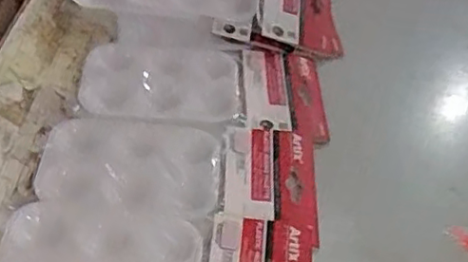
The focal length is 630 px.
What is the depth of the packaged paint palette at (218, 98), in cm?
50.3
